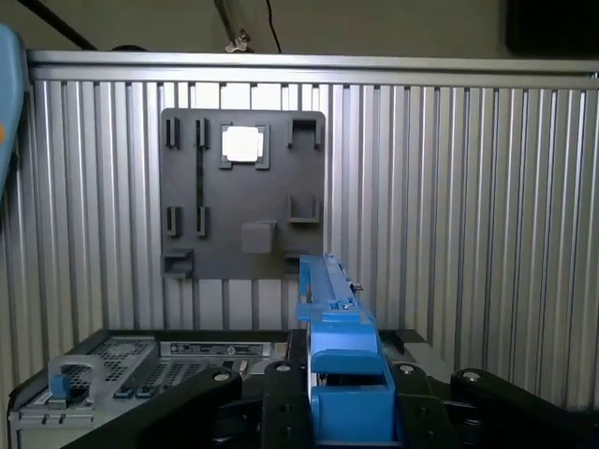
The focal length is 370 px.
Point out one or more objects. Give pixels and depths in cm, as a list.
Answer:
- fixture plate [211, 200]: 47.2 cm
- small square chip [242, 144]: 46.1 cm

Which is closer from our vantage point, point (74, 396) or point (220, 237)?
point (74, 396)

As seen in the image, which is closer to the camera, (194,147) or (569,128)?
(194,147)

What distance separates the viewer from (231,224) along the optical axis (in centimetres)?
47.4

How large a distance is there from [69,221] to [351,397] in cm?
48.7

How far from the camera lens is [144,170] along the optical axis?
1.552 ft

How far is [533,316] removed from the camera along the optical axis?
50.7 centimetres

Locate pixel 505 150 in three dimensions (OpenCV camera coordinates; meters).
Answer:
(0.278, -0.107, 0.495)

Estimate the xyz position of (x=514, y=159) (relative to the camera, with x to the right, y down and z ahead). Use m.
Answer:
(0.290, -0.095, 0.496)

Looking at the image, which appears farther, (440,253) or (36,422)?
(440,253)

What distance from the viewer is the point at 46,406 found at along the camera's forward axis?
1.057 feet

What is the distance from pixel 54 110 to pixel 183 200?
0.201 metres

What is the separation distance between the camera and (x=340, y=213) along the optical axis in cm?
48.9

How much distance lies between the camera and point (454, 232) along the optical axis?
496 millimetres

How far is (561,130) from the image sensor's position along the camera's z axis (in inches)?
19.60

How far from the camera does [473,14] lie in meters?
1.269

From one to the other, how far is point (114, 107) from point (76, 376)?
322 millimetres

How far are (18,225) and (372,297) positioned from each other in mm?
467
